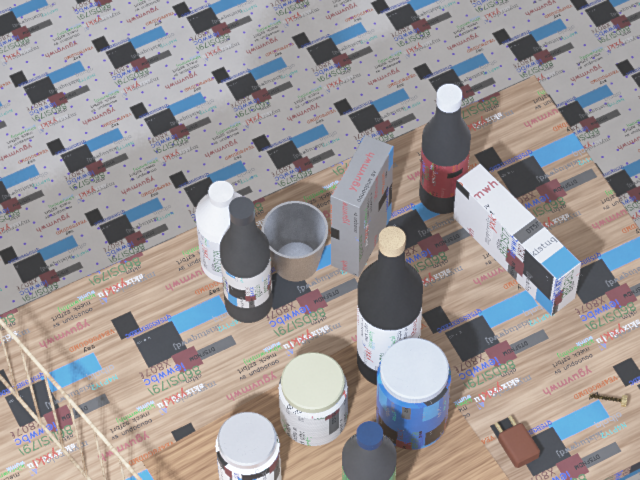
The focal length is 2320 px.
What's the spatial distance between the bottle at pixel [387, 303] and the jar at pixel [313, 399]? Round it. roughly 15cm
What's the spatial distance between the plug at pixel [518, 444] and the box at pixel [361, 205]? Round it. roughly 34cm
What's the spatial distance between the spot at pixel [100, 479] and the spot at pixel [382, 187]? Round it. roughly 49cm
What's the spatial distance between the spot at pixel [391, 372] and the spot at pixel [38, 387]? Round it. roughly 45cm
